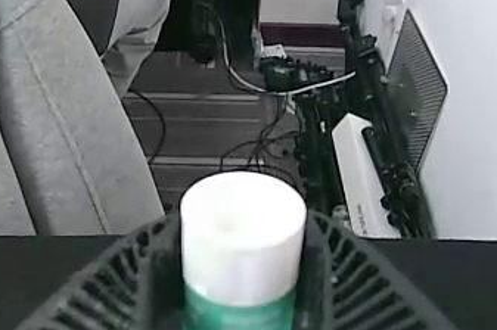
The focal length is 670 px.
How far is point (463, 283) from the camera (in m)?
0.463
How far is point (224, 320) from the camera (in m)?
0.122
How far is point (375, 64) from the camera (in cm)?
146.9
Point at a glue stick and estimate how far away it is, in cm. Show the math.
Location: (244, 220)
Edges: (185, 321), (291, 321)
Apparent size = 291 − 185 = 106 px
True size ≈ 2.0 cm
Depth = focal length × true size ÷ apparent size = 670 × 2.0 ÷ 106 = 12.6 cm
